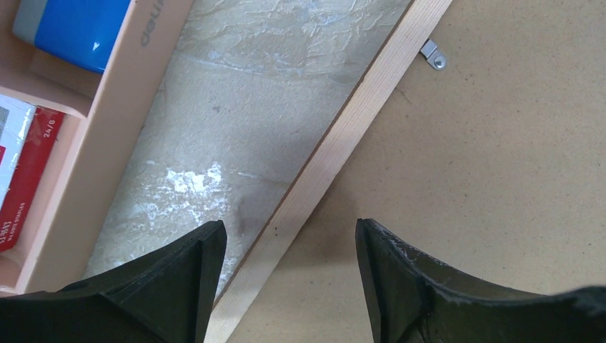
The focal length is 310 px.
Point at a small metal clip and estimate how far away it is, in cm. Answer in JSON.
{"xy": [436, 58], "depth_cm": 15.6}
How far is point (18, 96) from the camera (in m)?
0.114
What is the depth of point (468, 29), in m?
0.157
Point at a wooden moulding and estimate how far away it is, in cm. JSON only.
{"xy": [421, 16], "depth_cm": 14.3}
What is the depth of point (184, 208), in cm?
16.7
